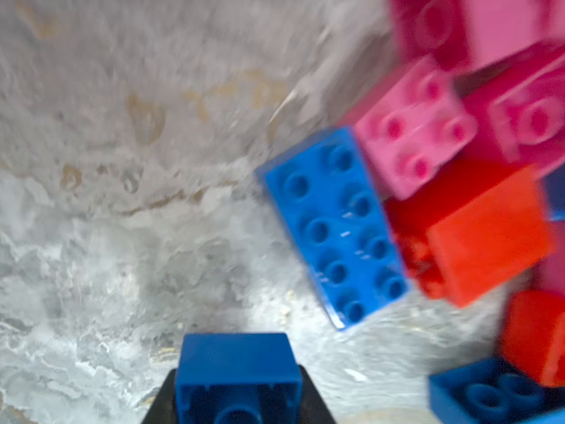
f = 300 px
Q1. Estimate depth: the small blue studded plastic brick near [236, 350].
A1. Looks like 83 mm.

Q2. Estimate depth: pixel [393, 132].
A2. Looks like 105 mm.

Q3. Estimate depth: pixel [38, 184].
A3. Looks like 94 mm.

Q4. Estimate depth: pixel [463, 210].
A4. Looks like 106 mm.

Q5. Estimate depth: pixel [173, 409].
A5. Looks like 72 mm.

